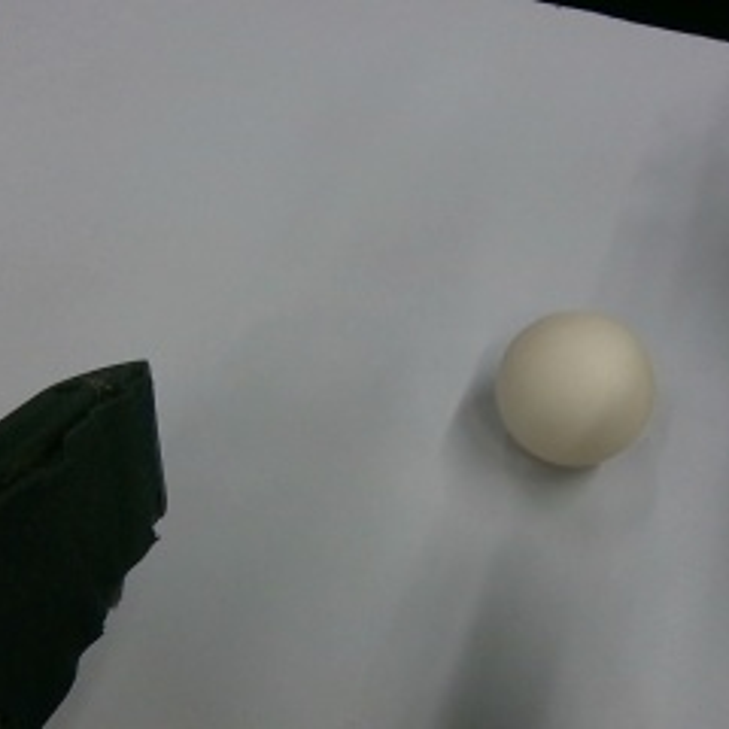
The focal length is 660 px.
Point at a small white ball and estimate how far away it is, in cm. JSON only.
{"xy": [575, 378], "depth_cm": 15.7}
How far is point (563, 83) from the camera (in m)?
0.29
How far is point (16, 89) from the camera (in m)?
0.27
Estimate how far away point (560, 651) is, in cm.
15.5
